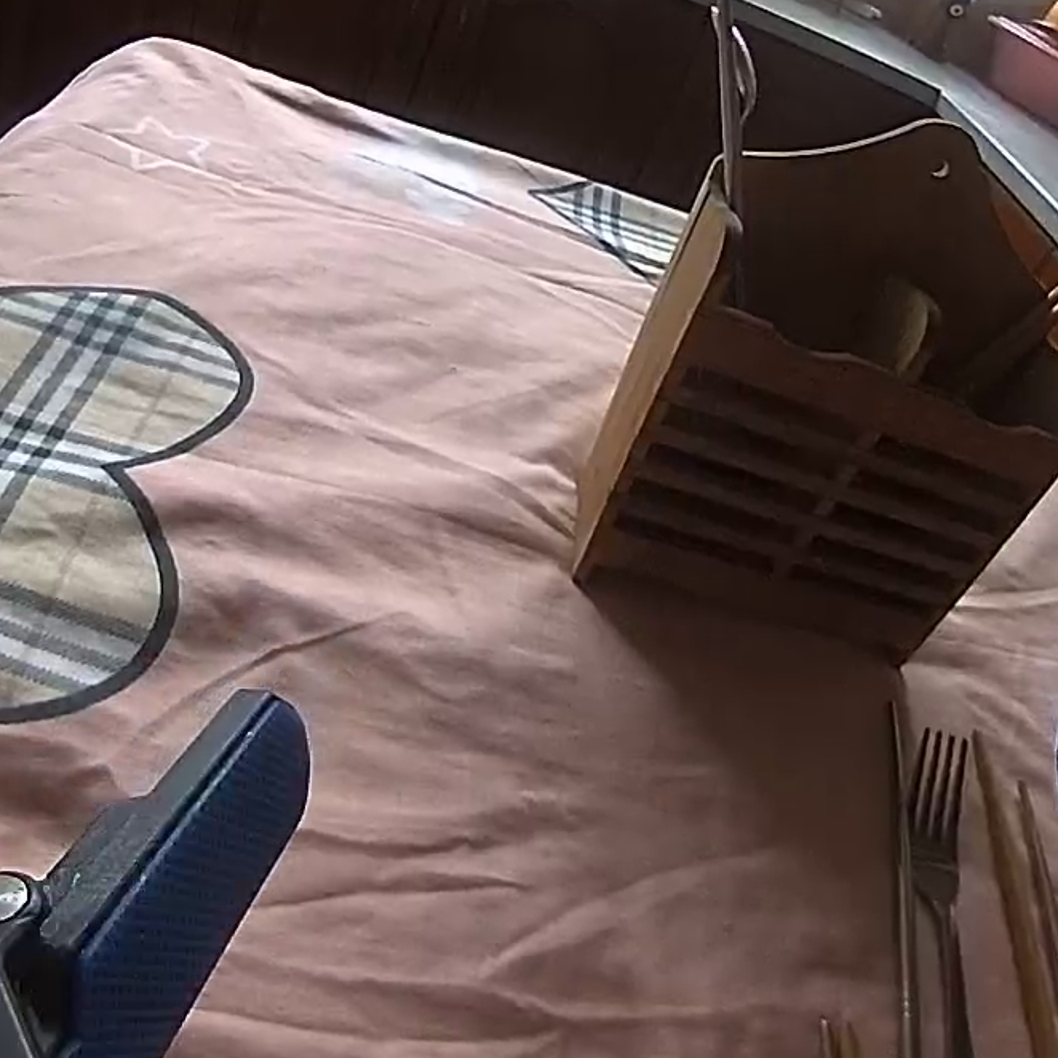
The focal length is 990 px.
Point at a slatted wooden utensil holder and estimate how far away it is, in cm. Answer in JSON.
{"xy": [769, 470], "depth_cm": 32.2}
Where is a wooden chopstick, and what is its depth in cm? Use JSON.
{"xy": [1001, 838], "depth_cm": 31.5}
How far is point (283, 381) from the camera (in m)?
0.355
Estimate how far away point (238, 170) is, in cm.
46.6
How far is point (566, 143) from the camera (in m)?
1.390
